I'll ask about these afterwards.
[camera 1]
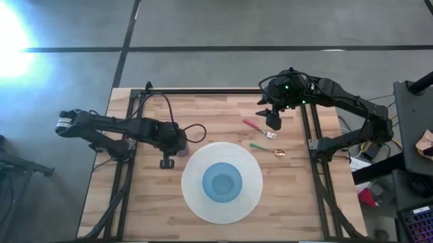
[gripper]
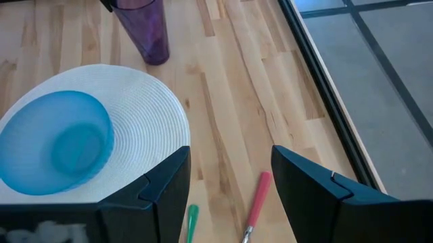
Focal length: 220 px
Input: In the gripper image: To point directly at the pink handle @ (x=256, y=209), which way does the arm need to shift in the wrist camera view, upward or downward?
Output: down
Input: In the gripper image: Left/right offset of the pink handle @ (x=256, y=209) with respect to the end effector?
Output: right 0.058 meters
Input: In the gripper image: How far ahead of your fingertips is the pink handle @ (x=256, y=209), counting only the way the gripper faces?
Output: ~0.197 meters
